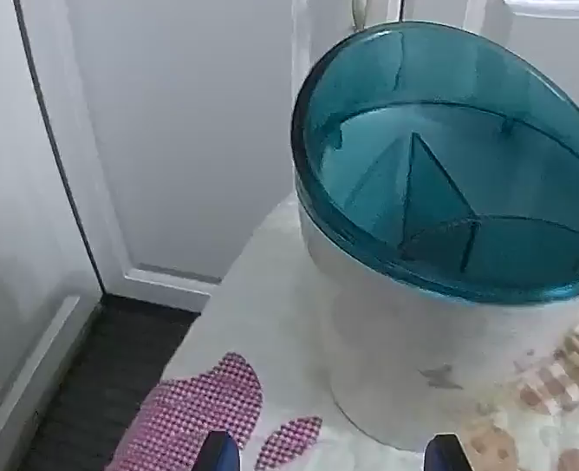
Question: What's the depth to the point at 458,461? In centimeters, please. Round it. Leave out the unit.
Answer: 10

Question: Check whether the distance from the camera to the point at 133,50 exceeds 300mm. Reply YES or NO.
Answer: YES

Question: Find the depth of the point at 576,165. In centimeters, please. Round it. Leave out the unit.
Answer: 18

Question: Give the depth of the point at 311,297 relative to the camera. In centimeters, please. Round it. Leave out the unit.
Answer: 28

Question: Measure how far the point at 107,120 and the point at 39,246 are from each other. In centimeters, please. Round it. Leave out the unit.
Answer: 21

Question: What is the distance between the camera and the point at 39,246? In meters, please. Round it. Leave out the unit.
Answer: 0.70

